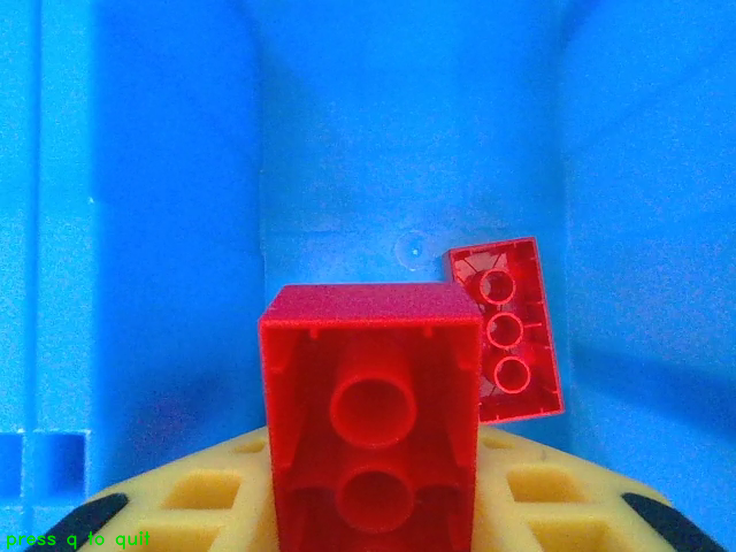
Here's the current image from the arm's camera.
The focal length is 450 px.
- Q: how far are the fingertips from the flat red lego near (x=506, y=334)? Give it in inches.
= 3.4
